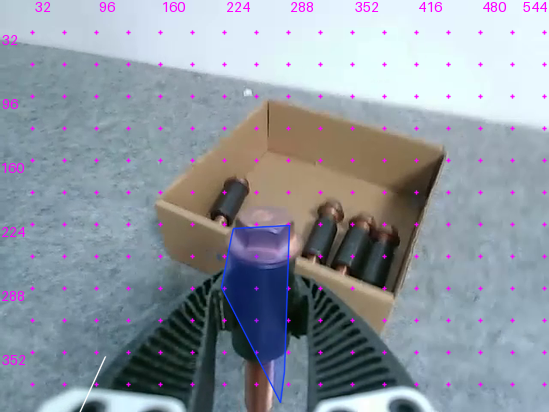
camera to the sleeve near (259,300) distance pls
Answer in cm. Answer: Looks like 10.5 centimetres.
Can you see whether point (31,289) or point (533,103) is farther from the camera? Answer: Looks like point (533,103).
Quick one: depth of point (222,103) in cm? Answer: Approximately 43.7 centimetres.
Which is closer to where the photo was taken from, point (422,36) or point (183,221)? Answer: Closer: point (183,221)
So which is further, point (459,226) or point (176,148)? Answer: I'd go with point (176,148).
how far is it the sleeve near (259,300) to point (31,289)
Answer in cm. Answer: Around 21.6 centimetres, point to point.
